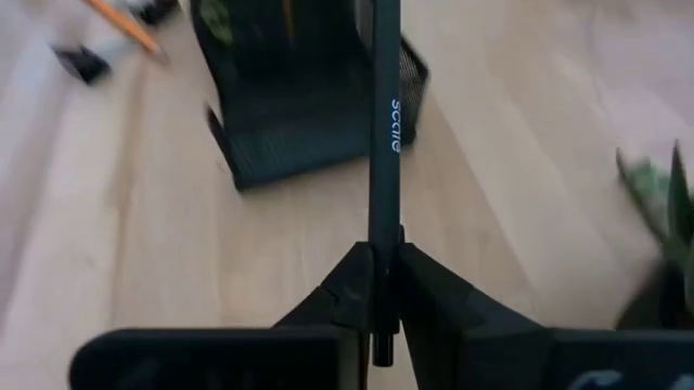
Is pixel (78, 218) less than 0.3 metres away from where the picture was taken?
Yes.
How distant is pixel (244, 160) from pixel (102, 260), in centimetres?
I'd say 8.5 centimetres.
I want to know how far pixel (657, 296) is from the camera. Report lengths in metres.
I'd say 0.157 metres.
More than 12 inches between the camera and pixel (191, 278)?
No.
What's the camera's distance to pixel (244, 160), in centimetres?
Roughly 19.7 centimetres from the viewpoint.
